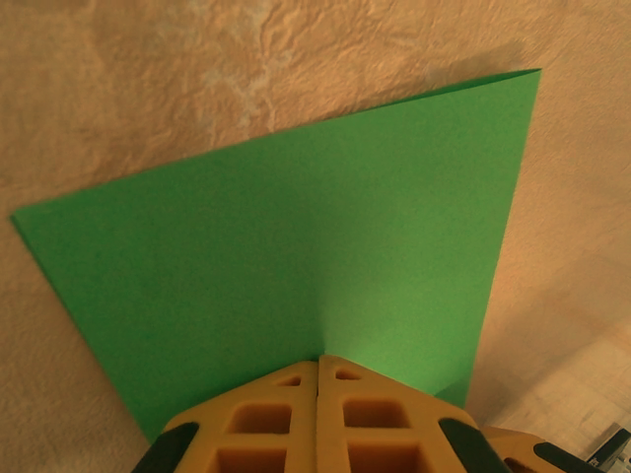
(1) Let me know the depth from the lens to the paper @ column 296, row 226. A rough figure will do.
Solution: 70 millimetres.
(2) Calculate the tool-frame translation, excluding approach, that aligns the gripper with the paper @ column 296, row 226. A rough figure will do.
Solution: Left 4 millimetres, up 42 millimetres.
